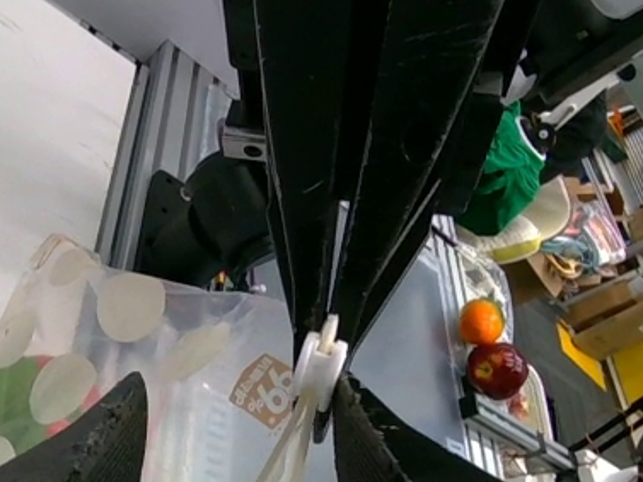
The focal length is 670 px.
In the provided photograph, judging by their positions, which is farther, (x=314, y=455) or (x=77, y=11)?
(x=77, y=11)

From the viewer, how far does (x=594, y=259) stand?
9.664 ft

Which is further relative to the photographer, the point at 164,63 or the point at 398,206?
the point at 164,63

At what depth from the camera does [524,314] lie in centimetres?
383.5

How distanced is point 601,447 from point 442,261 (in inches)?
94.71

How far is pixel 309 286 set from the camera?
16.4 centimetres

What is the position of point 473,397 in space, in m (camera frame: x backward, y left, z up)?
(-0.875, -0.196, -0.205)

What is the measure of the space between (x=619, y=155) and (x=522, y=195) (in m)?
3.58

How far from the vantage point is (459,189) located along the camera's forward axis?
0.19 m

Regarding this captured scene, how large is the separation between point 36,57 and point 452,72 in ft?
1.84

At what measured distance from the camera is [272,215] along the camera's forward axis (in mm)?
170

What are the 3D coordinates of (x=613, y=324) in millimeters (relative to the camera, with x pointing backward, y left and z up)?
(-4231, -1764, -520)

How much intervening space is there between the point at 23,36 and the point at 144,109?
0.14 m

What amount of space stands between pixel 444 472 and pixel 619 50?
45.7 cm

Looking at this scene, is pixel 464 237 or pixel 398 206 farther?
pixel 464 237

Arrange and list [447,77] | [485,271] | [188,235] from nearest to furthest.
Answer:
[447,77]
[188,235]
[485,271]

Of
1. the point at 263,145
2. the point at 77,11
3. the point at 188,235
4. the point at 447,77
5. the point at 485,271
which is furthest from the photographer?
the point at 485,271

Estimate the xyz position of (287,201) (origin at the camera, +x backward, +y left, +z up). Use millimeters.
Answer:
(-160, 8, 9)

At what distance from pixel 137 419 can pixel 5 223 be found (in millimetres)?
412

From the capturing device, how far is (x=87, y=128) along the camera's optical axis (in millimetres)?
607

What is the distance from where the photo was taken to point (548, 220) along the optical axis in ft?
6.24

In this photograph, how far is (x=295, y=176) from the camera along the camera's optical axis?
0.16 metres

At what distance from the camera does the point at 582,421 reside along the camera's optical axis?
3.68 metres
